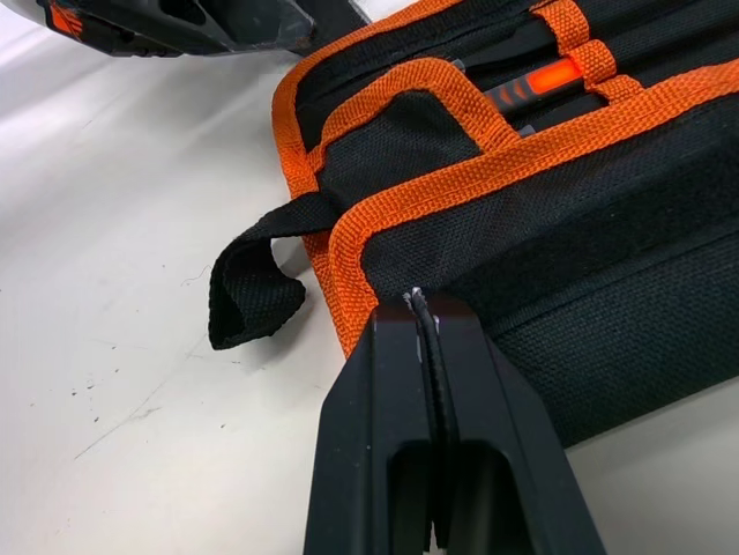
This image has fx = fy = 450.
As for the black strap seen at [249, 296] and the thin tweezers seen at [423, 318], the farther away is the black strap.
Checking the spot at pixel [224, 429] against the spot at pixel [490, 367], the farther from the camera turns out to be the spot at pixel [224, 429].
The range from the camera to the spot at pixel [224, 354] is 12.2 cm.
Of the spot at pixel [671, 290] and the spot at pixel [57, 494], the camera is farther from the spot at pixel [57, 494].
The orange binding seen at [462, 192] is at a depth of 11.2 cm.
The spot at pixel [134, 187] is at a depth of 17.4 cm.
